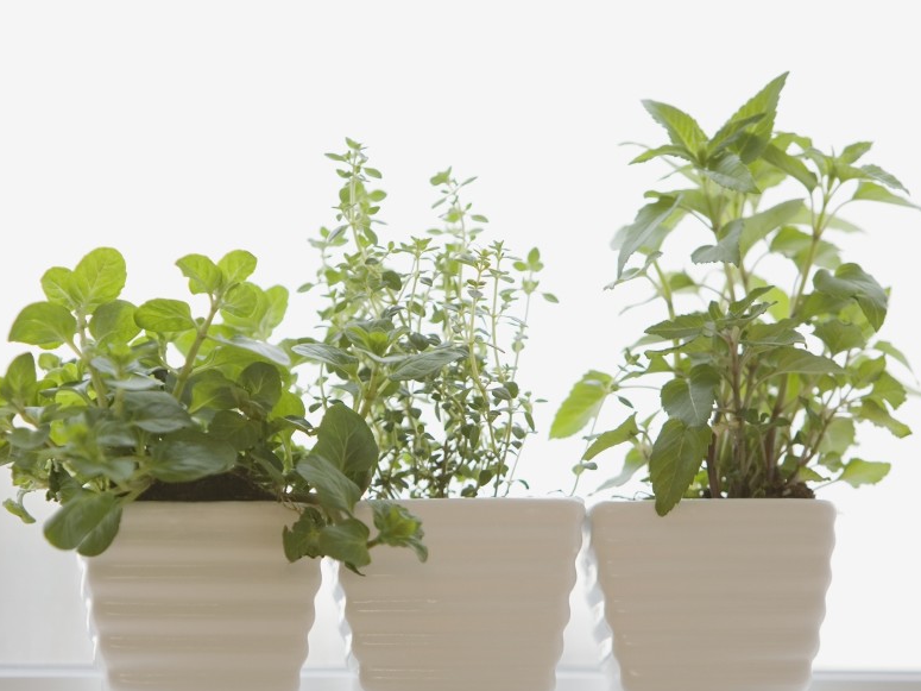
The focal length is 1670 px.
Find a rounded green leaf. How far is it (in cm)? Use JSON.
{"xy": [676, 462], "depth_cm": 71.6}
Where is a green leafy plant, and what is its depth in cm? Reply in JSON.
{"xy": [170, 413], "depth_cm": 67.9}
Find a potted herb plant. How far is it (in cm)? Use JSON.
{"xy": [736, 416], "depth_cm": 74.5}
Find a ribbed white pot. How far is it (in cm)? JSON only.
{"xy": [467, 616], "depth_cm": 71.9}
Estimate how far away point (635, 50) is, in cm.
89.0
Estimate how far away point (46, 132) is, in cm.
88.1
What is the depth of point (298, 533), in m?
0.692
